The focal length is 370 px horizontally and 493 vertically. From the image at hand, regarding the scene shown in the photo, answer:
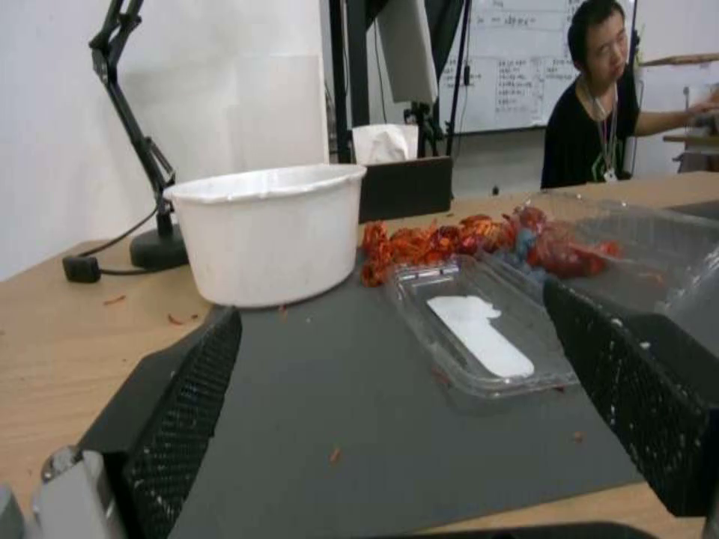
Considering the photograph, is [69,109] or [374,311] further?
[69,109]

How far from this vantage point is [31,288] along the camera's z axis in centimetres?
49.9

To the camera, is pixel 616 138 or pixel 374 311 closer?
pixel 374 311

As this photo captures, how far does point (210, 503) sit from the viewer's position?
18.5 cm

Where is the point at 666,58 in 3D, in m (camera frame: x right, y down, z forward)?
(2.132, -1.129, 2.509)

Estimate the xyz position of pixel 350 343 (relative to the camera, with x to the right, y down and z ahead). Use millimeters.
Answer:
(-8, 44, 307)

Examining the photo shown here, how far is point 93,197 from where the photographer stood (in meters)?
0.69

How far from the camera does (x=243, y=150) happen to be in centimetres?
69.0

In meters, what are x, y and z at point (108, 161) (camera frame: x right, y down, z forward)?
(-0.480, -0.162, 0.686)

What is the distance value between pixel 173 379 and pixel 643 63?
11.367 feet

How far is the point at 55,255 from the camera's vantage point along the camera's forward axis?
701 mm

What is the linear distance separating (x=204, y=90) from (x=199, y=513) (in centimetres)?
65.7

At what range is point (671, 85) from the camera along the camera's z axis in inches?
98.53

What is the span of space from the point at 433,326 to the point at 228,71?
584 millimetres

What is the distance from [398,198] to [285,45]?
309 millimetres

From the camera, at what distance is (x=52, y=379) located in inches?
11.79

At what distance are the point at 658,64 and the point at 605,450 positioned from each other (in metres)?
3.25

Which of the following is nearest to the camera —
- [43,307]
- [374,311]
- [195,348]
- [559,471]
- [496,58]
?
[195,348]

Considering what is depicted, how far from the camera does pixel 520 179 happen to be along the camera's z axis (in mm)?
2807

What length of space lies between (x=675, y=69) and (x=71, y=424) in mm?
3438

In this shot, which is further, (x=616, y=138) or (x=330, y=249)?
(x=616, y=138)

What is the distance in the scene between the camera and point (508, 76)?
2.53 meters

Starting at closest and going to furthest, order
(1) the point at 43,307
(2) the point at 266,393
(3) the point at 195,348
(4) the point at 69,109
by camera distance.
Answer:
(3) the point at 195,348
(2) the point at 266,393
(1) the point at 43,307
(4) the point at 69,109
